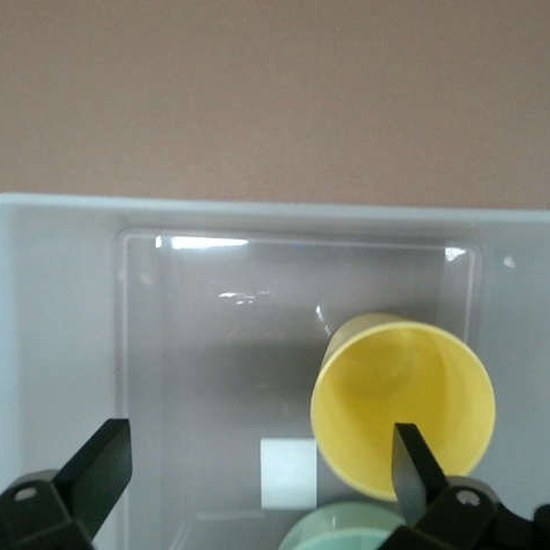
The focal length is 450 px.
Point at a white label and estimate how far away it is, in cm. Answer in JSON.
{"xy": [288, 470], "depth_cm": 28.3}
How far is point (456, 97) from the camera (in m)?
0.259
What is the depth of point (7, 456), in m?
0.192
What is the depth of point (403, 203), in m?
0.265
